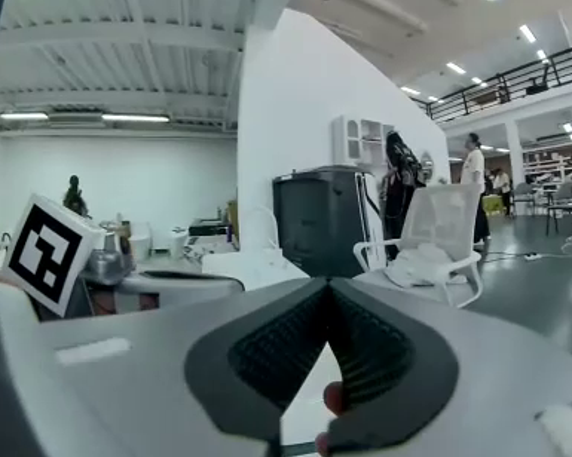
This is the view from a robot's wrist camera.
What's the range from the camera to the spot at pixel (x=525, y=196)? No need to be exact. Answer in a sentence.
The spot at pixel (x=525, y=196) sits about 3.0 m away.
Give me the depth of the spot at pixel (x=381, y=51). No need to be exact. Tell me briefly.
Approximately 5.1 m.
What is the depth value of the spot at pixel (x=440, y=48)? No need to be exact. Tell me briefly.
3.8 m, roughly.
